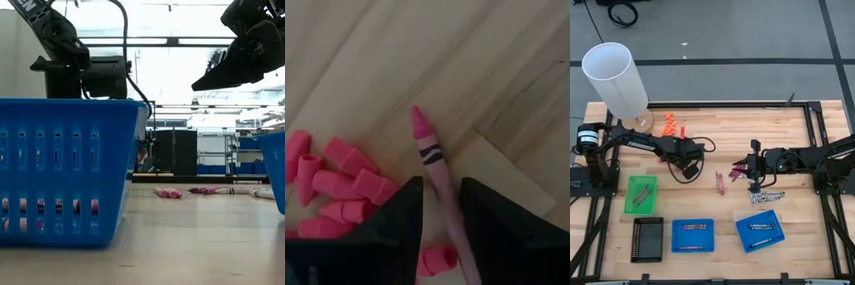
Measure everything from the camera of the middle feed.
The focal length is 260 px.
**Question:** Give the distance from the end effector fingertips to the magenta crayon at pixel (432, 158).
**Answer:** About 18 millimetres straight-line.

